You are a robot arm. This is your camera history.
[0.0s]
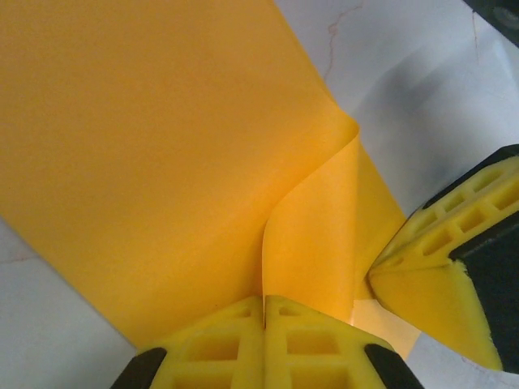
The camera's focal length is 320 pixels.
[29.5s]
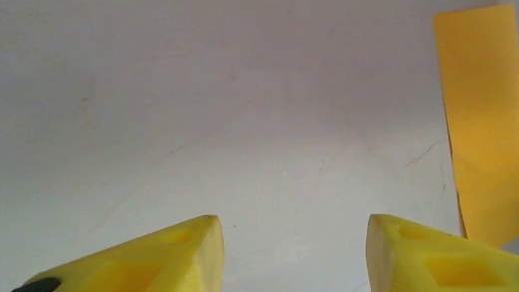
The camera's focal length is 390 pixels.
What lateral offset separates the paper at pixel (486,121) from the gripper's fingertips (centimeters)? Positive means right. 16.2
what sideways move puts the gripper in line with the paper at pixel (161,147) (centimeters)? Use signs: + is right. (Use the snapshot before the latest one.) -2.8
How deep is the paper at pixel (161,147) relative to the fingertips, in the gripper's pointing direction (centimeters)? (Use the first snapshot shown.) 1.4
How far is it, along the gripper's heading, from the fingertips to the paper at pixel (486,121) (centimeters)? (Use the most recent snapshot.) 21.1
